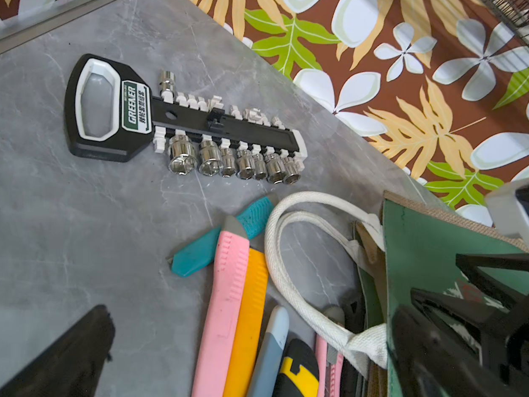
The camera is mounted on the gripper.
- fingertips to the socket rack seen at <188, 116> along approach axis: 0.277 metres
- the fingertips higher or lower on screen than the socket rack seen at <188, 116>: Lower
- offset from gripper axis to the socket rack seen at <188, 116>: Left: 0.077 metres, down: 0.025 metres
